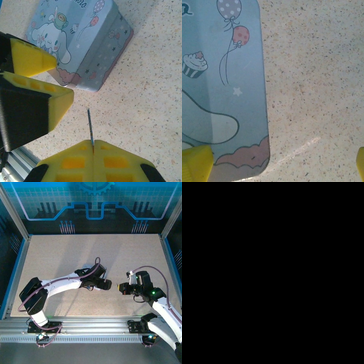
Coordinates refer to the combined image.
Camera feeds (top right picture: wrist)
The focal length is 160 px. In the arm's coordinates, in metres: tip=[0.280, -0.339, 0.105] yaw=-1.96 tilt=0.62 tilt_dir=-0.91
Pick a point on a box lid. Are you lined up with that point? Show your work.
Box lid: pixel (205, 80)
Spot straight below the gripper: (276, 146)
Error right in the picture ≈ -0.046 m
Error up in the picture ≈ 0.044 m
Picture right, in the arm's axes = (cos(yaw), sin(yaw)) = (cos(-1.96), sin(-1.96)) = (-0.379, -0.925)
Picture up, in the arm's axes = (-sin(yaw), cos(yaw)) = (0.925, -0.379)
Move = error right · picture right + error up · picture up = -0.046 · (-0.379, -0.925) + 0.044 · (0.925, -0.379) = (0.058, 0.026) m
Goal = tip + move = (0.280, -0.339) + (0.058, 0.026) = (0.338, -0.313) m
Distance to move = √(0.058² + 0.026²) = 0.064 m
Lined up (within 0.02 m)? 0.064 ≥ 0.02, so no
